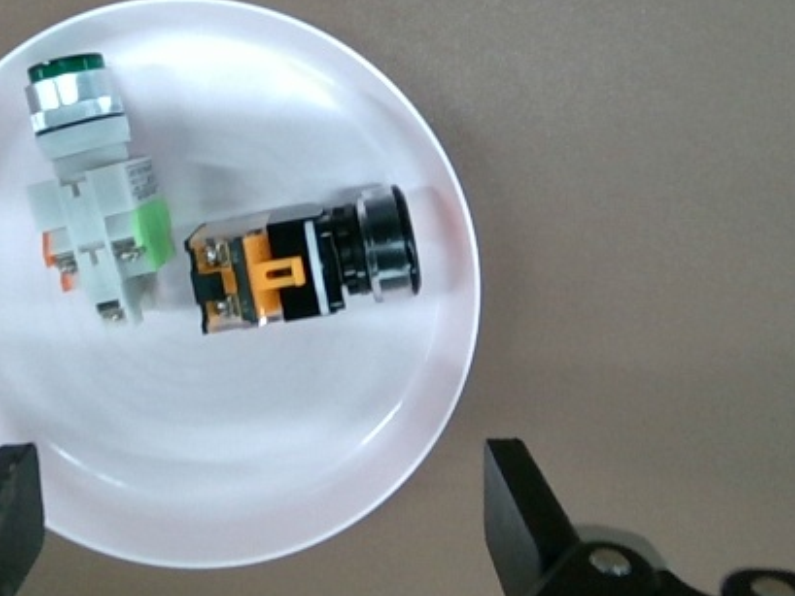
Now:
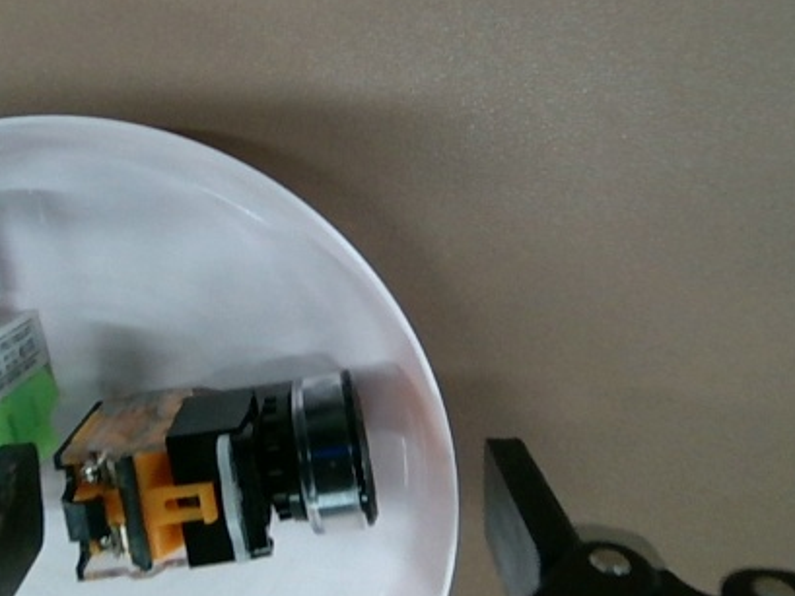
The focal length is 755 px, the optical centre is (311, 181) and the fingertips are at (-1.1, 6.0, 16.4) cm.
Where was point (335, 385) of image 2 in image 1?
[387, 194]
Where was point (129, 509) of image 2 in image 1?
[240, 278]
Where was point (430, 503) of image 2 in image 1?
[458, 288]
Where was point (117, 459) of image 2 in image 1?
[231, 241]
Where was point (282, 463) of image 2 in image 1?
[352, 245]
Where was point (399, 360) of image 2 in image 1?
[434, 183]
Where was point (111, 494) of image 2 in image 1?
[226, 269]
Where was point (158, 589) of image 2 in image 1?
[263, 340]
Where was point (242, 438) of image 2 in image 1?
[323, 223]
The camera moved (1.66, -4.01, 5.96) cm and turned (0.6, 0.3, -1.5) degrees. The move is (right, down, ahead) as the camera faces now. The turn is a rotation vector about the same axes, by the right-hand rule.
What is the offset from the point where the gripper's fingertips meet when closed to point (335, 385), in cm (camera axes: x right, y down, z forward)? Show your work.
Same point in image 1: (387, 194)
Lens distortion: small
Corrected for the turn = (387, 194) rotated by (-0.6, -0.3, 1.5) degrees = (383, 204)
Shift in y = 204 − 385 = -181 px
Pixels from centre = 204 − 181 = 23 px
Depth = (focal length × move down − pixels from centre × move ahead) / shift = (755 × (-4.01) − 23 × 5.96) / (-181) = (-3027.55 − 137.08) / (-181) = -3164.63 / (-181) = 17.5 cm
Right of the camera = (x − centre x) × depth / focal length = (335 − 311) × 17.5 / 755 = 0.6 cm
Down from the camera = (y − centre y) × depth / focal length = (385 − 181) × 17.5 / 755 = 4.7 cm
Offset = (right, down, depth) − fingertips = (0.6, 4.7, 17.5) − (-1.1, 6.0, 16.4) = (1.7, -1.3, 1.1) cm
Is that point where the fingertips would close? maybe
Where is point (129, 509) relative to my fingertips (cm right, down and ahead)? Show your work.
Same point in image 1: (240, 278)
Lens distortion: small
Corrected for the turn = (240, 278) rotated by (-0.6, -0.3, 1.5) degrees = (233, 284)
Shift in y = 284 − 509 = -225 px
Pixels from centre = 284 − 181 = 103 px
Depth = (focal length × move down − pixels from centre × move ahead) / shift = (755 × (-4.01) − 103 × 5.96) / (-225) = (-3027.55 − 613.88) / (-225) = -3641.43 / (-225) = 16.2 cm
Right of the camera = (x − centre x) × depth / focal length = (129 − 311) × 16.2 / 755 = -3.9 cm
Down from the camera = (y − centre y) × depth / focal length = (509 − 181) × 16.2 / 755 = 7.0 cm
Offset = (right, down, depth) − fingertips = (-3.9, 7.0, 16.2) − (-1.1, 6.0, 16.4) = (-2.8, 1.0, -0.2) cm
Is that point where the fingertips would close? maybe
